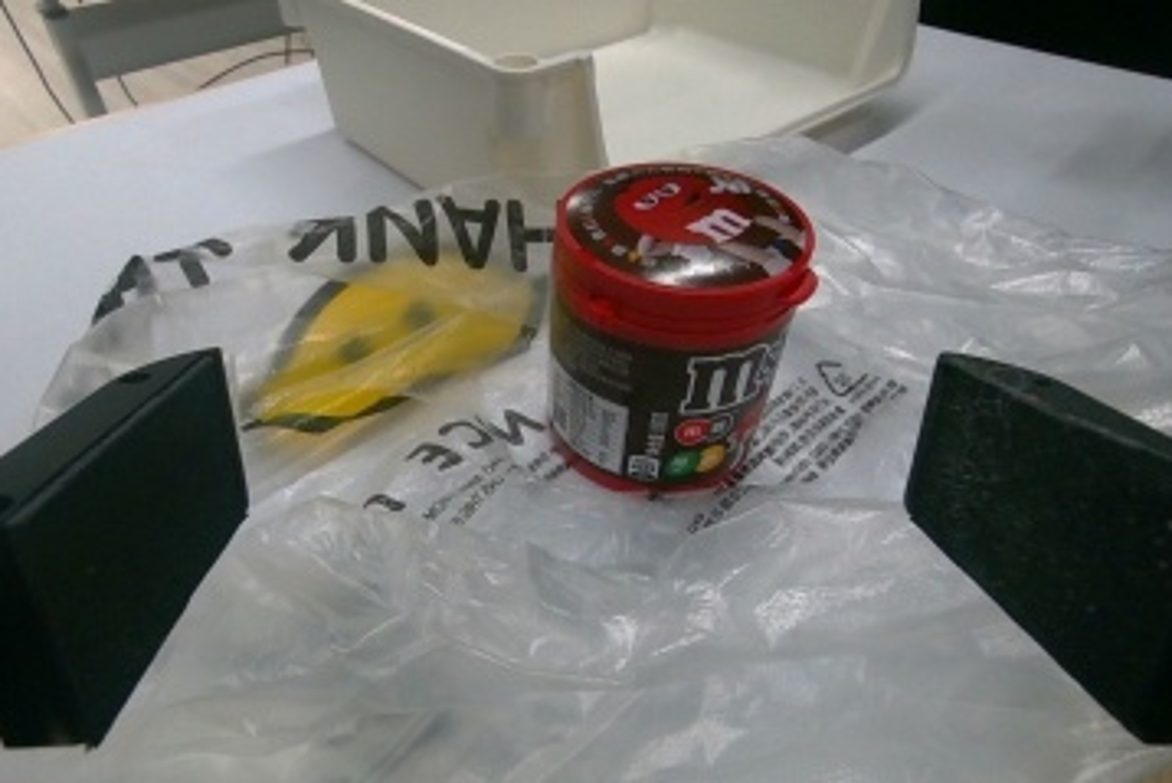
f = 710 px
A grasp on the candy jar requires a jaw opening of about 5.8 centimeters.
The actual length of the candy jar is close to 9.0 centimeters.
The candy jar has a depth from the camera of 16.4 centimeters.
